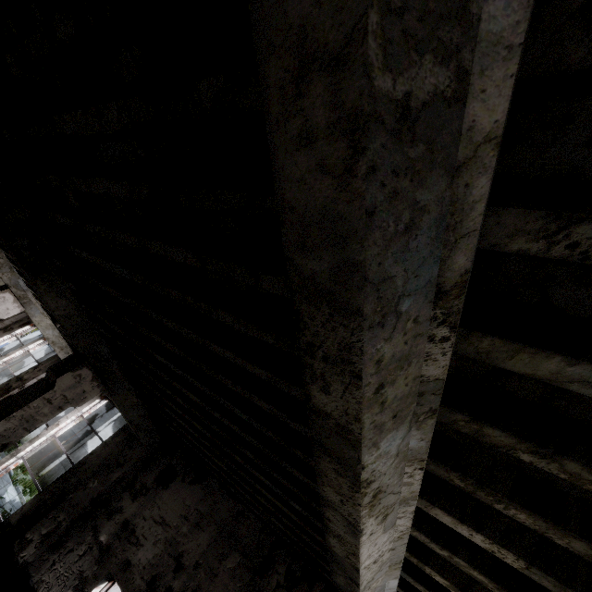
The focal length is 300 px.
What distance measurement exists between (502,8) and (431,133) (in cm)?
26

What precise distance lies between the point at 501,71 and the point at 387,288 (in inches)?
22.0

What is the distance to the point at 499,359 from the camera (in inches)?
49.6

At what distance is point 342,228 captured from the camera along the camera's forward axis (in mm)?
740

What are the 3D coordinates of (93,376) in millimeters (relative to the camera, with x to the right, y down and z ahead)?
(-4100, 1642, 6004)

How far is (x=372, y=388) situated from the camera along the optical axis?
1.04 meters

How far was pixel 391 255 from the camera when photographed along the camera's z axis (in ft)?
2.61

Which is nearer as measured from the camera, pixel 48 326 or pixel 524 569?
pixel 524 569

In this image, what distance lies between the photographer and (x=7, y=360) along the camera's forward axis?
11.9m

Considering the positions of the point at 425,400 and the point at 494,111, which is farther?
the point at 425,400

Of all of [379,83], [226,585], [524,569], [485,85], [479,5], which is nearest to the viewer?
[379,83]

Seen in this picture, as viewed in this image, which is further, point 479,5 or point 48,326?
point 48,326

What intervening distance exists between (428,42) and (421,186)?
281 millimetres

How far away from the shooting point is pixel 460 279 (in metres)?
0.97

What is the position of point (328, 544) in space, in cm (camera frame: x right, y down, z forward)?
(24, 178, 212)

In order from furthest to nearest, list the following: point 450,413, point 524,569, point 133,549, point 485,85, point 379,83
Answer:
point 133,549 > point 524,569 > point 450,413 > point 485,85 > point 379,83

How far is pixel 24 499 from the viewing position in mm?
13250

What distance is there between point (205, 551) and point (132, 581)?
1368 mm

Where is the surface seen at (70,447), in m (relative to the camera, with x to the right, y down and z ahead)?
(-16.65, 11.18, 21.88)

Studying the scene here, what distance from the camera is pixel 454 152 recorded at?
753mm

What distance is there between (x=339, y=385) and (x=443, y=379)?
48cm

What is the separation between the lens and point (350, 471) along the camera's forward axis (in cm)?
136

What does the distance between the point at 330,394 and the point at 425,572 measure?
9.20 feet
